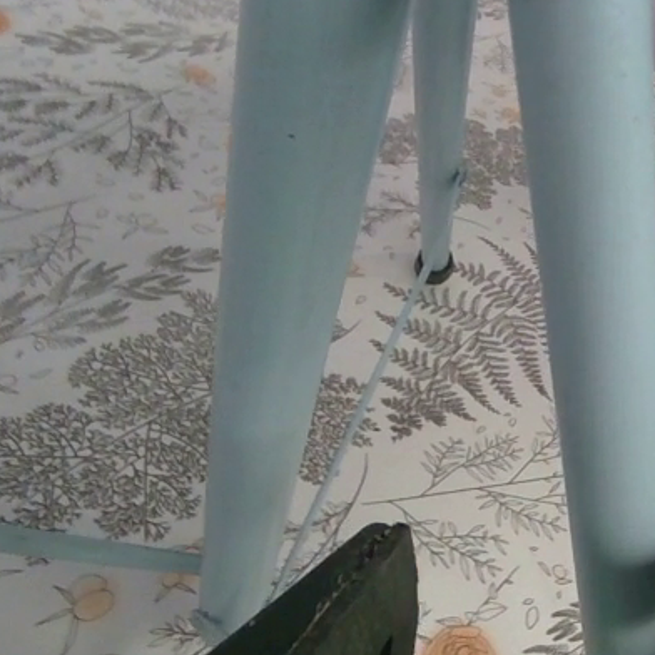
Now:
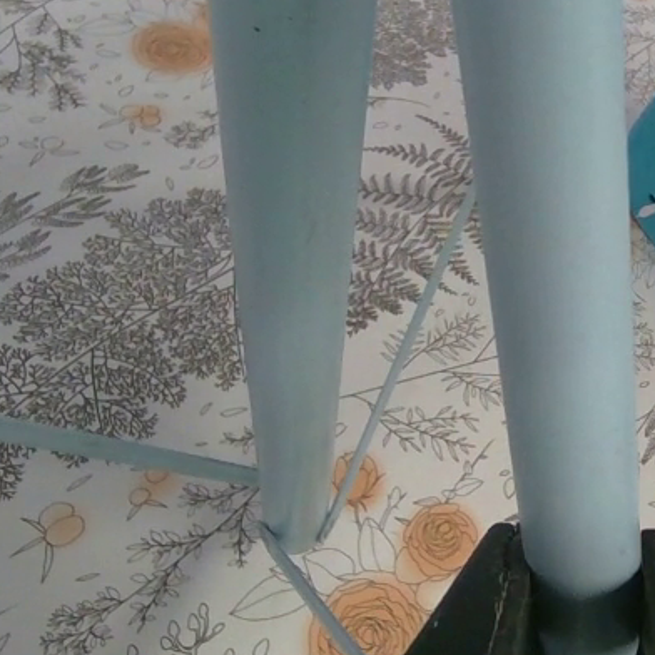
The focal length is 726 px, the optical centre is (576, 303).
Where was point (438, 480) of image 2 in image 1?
[463, 600]
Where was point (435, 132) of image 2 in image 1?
[494, 255]
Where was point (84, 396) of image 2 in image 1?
[134, 468]
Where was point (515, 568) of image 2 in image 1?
on the gripper
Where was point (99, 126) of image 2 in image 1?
[190, 209]
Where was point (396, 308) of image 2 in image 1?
[441, 419]
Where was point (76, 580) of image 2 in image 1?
out of view
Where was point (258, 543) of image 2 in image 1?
hidden
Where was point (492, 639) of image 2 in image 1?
on the gripper
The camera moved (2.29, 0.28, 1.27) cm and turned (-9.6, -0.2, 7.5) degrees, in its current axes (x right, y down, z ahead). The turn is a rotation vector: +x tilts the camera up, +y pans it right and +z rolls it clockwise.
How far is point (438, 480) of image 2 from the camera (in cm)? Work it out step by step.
Same point in image 1: (463, 600)
Lens distortion: small
Corrected for the turn = (463, 600) rotated by (9.6, 0.2, -7.5) degrees = (501, 477)
Shift in x = 501 − 438 = 63 px
Pixels from centre = 501 − 576 = -75 px
Depth = (focal length × move right − pixels from centre × move ahead) ÷ shift = (726 × 2.29 − (-75) × 1.27) ÷ 63 = (1662.54 − (-95.25)) ÷ 63 = 1757.79 ÷ 63 = 27.9 cm
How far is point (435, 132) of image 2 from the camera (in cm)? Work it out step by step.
Same point in image 1: (494, 255)
Lens distortion: small
Corrected for the turn = (494, 255) rotated by (9.6, 0.2, -7.5) degrees = (481, 142)
Shift in x = 481 − 435 = 46 px
Pixels from centre = 481 − 576 = -95 px
Depth = (focal length × move right − pixels from centre × move ahead) ÷ shift = (726 × 2.29 − (-95) × 1.27) ÷ 46 = (1662.54 − (-120.65)) ÷ 46 = 1783.19 ÷ 46 = 38.8 cm
